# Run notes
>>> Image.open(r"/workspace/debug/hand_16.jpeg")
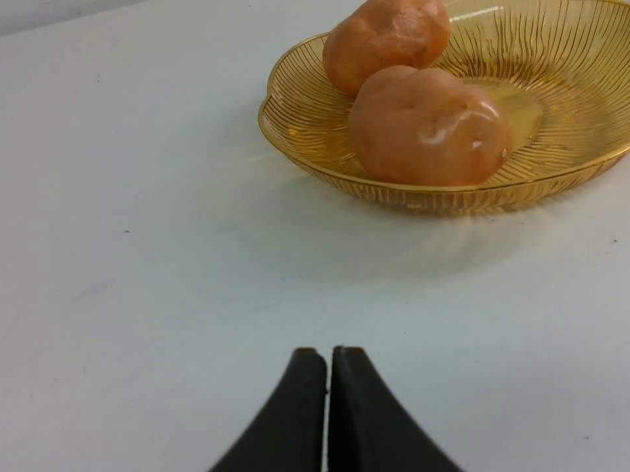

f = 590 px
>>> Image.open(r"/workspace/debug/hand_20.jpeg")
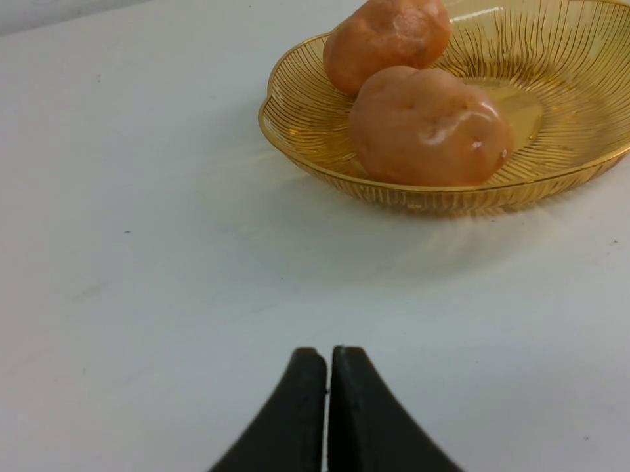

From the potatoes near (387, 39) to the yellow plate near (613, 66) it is one hundred thirty-four millimetres.
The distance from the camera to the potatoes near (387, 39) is three hundred fifty-three millimetres.
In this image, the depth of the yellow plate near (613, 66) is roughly three hundred fifty-one millimetres.
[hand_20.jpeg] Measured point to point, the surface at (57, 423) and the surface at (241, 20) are four hundred fifty-eight millimetres apart.
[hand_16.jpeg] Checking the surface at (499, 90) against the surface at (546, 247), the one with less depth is the surface at (546, 247).
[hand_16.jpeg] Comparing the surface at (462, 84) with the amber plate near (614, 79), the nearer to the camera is the surface at (462, 84).
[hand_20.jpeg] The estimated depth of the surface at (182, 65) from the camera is five hundred forty-five millimetres.
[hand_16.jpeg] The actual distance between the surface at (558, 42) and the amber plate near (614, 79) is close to forty-nine millimetres.
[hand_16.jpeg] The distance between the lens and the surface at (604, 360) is two hundred fifty-three millimetres.
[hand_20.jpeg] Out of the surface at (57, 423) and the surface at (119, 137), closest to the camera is the surface at (57, 423).
